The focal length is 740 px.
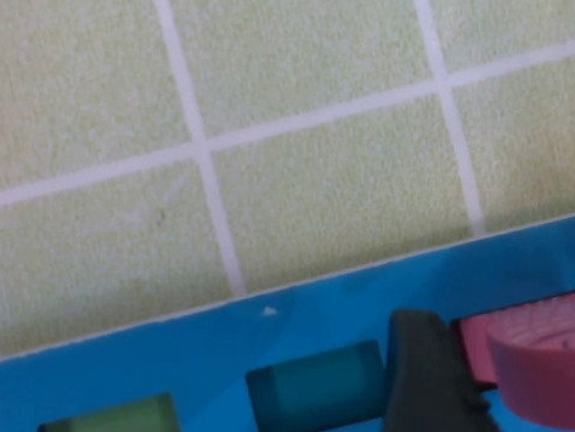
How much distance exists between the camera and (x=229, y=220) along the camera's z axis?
151 mm

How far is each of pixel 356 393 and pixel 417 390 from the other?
2.10 inches

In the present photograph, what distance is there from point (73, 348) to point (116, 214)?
0.029m

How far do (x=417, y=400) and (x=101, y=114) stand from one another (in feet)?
0.316

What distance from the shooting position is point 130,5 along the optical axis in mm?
152

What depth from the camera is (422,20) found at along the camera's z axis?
0.152m

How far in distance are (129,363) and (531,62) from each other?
0.099 m

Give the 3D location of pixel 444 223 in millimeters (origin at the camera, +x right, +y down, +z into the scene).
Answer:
(32, 1, 150)

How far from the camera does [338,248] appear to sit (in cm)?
15.0

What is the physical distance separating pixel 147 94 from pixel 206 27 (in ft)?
0.060

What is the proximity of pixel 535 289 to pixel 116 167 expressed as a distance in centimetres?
8.5

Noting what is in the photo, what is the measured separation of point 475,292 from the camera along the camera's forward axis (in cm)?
13.5

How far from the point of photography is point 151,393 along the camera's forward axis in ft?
0.446

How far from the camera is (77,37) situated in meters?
0.152

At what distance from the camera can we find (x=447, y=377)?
3.49 inches

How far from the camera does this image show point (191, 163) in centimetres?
15.2

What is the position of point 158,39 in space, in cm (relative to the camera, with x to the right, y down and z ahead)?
(-2.6, -3.6, 15.2)

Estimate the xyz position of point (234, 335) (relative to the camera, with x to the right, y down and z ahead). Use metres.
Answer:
(-0.010, 0.022, 0.136)
